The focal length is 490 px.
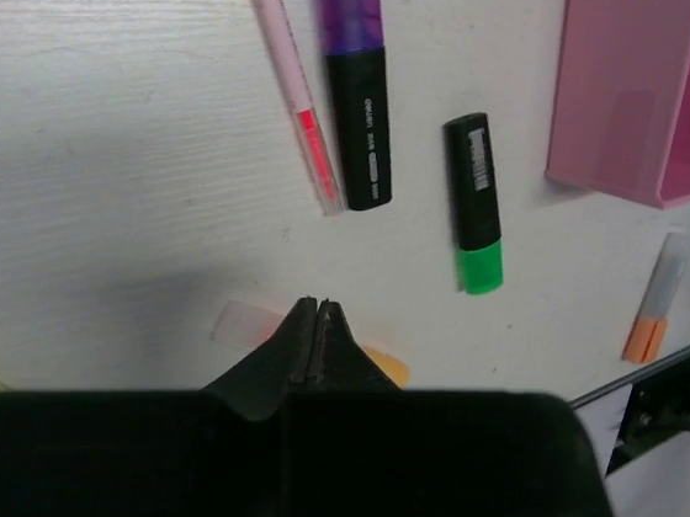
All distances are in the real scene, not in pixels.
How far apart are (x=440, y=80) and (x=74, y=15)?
163 millimetres

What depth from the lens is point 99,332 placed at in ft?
0.684

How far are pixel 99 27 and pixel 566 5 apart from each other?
235 mm

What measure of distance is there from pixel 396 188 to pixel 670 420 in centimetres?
45.9

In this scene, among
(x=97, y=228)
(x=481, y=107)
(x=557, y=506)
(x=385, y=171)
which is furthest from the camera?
(x=481, y=107)

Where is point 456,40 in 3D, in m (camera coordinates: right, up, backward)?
(0.055, 0.108, -0.239)

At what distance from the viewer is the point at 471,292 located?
0.294 m

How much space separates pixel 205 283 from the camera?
0.223m

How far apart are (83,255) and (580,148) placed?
0.261 metres

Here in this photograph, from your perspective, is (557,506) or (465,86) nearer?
(557,506)

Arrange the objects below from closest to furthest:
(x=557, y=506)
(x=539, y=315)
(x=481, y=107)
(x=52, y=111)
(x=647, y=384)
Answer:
(x=557, y=506) < (x=52, y=111) < (x=481, y=107) < (x=539, y=315) < (x=647, y=384)

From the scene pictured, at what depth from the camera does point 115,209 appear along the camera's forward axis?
0.637ft

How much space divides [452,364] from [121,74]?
256 millimetres

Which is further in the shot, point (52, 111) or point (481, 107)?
point (481, 107)

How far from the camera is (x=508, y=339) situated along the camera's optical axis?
344mm

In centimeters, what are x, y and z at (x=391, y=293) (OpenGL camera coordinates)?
(2.6, -2.0, -27.8)

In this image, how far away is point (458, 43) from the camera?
0.241 metres

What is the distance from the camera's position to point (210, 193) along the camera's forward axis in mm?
210

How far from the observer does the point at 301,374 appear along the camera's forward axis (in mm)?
87

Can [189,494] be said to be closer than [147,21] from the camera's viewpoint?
Yes

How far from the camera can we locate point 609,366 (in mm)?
424

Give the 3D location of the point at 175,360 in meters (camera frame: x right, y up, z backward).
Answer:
(-0.081, -0.049, -0.230)

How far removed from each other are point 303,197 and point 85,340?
0.116m
